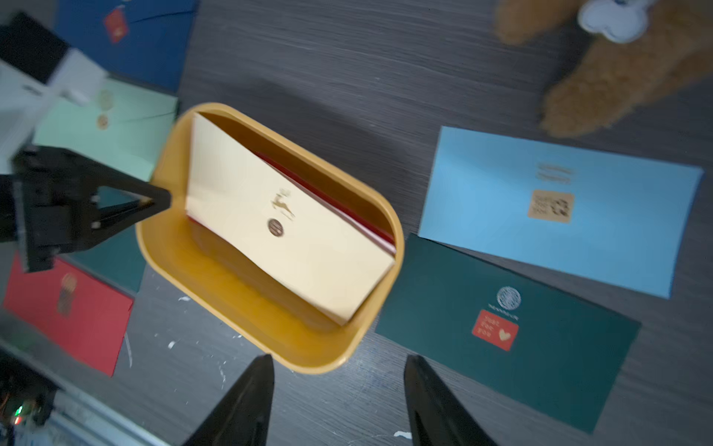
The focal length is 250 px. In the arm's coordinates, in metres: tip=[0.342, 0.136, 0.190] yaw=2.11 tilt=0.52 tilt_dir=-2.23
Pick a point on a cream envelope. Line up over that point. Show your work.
Cream envelope: pixel (285, 231)
Spot straight below the gripper: (376, 288)
Error right in the picture ≈ -0.089 m
Error up in the picture ≈ 0.046 m
Picture right, in the arm's axes = (cos(yaw), sin(yaw)) = (cos(2.11), sin(2.11)) = (-0.513, 0.858)
Picture up, in the arm's axes = (-sin(yaw), cos(yaw)) = (-0.858, -0.513)
Move = error right × picture right + error up × picture up = -0.089 × (-0.513, 0.858) + 0.046 × (-0.858, -0.513) = (0.006, -0.100) m
Target = tip + move = (0.342, 0.136) + (0.006, -0.100) = (0.348, 0.036) m
Distance to move = √(0.006² + (-0.100)²) = 0.100 m
Lined up before moving (within 0.02 m)? 0.100 ≥ 0.02, so no
